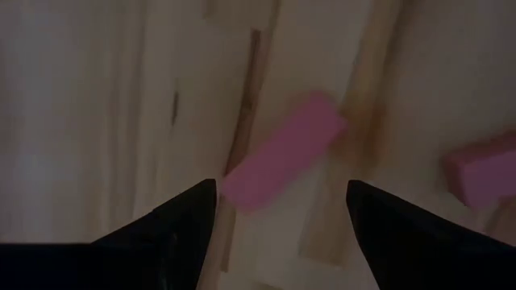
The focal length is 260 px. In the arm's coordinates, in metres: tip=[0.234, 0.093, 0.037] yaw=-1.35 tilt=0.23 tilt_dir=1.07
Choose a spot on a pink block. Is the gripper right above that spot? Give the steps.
Pink block: at (296, 144)
Where the gripper would land: (291, 164)
Gap right in the image ≈ 0.003 m
Gap up in the image ≈ 0.012 m
Image right, in the arm's axes = (cos(yaw), sin(yaw)) = (cos(-1.35), sin(-1.35)) = (0.219, -0.976)
Image up, in the arm's axes = (-sin(yaw), cos(yaw)) = (0.976, 0.219)
Move = gap right × image right + gap up × image up = 0.003 × (0.219, -0.976) + 0.012 × (0.976, 0.219) = (0.012, 0.000) m
New position = tip + move = (0.234, 0.093) + (0.012, 0.000) = (0.246, 0.093) m
Length of the move = √(0.012² + 0.000²) = 0.012 m
Lined up (within 0.02 m)? 0.012 < 0.02, so yes
